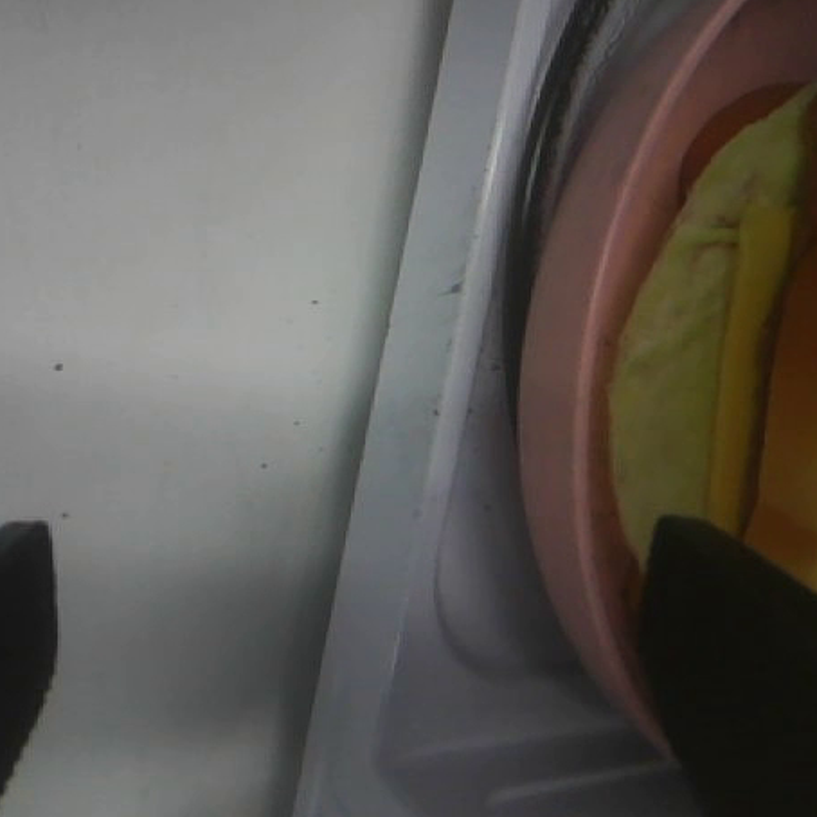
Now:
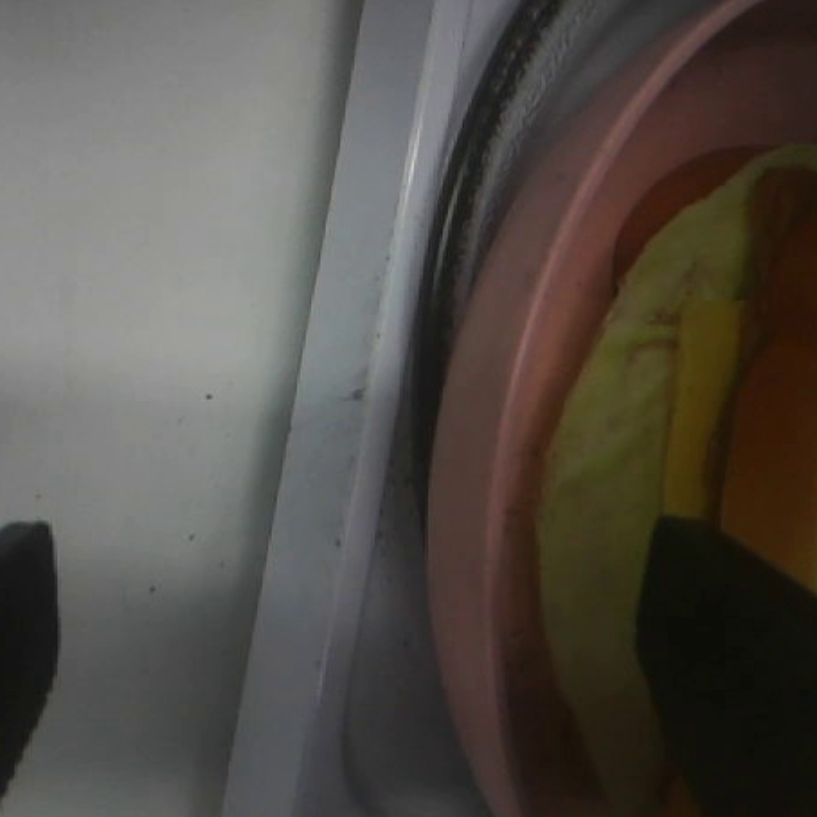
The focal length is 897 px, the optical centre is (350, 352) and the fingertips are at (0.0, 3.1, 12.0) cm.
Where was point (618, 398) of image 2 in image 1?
[683, 291]
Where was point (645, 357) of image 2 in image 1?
[707, 255]
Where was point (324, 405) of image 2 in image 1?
[422, 305]
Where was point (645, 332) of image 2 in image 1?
[708, 234]
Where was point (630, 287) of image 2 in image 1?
[697, 193]
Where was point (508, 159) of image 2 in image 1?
[591, 86]
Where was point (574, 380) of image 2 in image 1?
[645, 277]
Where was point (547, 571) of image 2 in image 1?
[617, 437]
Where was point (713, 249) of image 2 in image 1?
[770, 164]
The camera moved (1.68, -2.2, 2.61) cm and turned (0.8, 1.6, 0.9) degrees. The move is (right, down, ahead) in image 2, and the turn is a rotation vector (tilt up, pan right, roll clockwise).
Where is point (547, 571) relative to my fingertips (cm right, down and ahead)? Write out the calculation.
Same point in image 1: (617, 437)
Lens distortion: small
Without the rotation = (617, 437) rotated by (-0.8, -1.6, -0.9) degrees = (592, 445)
Disparity in y = 445 - 571 = -126 px
Pixels from centre = 445 - 352 = 93 px
Depth = (focal length · move down - pixels from centre · move ahead) / disparity = (897 · (-2.2) - 93 · 2.61) / (-126) = (-1973.4 - 242.73) / (-126) = -2216.13 / (-126) = 17.6 cm
Right of the camera = (x - centre x) · depth / focal length = (547 - 350) · 17.6 / 897 = 3.9 cm
Down from the camera = (y - centre y) · depth / focal length = (571 - 352) · 17.6 / 897 = 4.3 cm
From the fingertips = (right, down, depth) - fingertips = (3.9, 4.3, 17.6) - (0.0, 3.1, 12.0) = (3.9, 1.2, 5.6) cm
Between the fingers? no
